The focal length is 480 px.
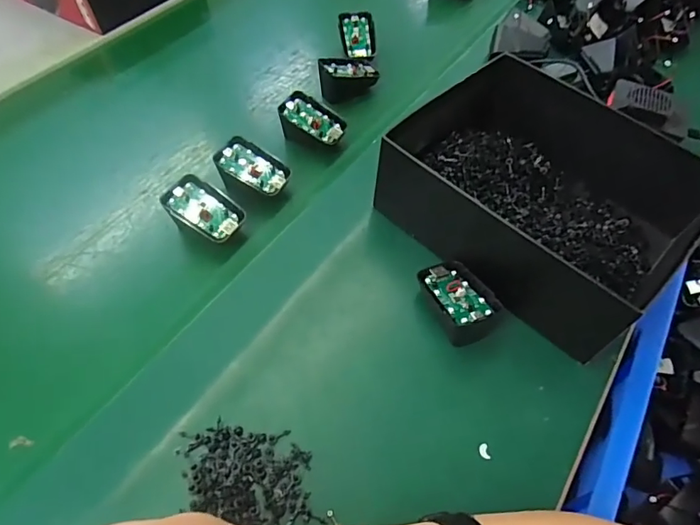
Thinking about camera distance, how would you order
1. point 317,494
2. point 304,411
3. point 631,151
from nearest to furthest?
point 317,494, point 304,411, point 631,151

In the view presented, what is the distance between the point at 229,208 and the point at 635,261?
0.37 meters

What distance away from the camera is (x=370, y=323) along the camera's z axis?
1.303 feet

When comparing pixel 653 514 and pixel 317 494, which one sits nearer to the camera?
pixel 317 494

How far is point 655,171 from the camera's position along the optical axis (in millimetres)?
529

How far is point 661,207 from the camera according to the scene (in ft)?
1.77

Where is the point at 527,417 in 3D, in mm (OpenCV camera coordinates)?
(132, 116, 359)

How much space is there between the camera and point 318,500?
12.69 inches

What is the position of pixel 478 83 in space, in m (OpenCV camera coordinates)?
(0.122, -0.170, 0.457)

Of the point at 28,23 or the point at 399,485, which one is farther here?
the point at 28,23

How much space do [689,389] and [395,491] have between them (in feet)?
1.22

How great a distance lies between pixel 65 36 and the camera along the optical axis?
62.1cm

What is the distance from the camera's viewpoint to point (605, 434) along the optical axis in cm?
40.4

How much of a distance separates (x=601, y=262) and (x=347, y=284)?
0.701 ft

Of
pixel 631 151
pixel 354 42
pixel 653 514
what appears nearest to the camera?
pixel 653 514

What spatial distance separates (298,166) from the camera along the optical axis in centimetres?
50.6

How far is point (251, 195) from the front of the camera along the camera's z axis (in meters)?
0.48

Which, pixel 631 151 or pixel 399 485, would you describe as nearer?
pixel 399 485

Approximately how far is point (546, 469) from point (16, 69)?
2.303 feet

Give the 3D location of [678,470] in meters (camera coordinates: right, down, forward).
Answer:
(0.338, 0.214, 0.495)

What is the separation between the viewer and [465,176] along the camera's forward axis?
1.423 feet

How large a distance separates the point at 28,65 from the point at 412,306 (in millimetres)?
555

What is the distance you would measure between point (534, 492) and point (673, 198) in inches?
15.27
